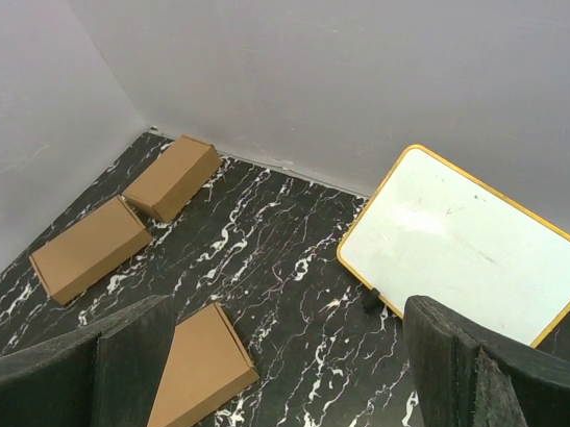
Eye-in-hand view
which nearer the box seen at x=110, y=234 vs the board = the board
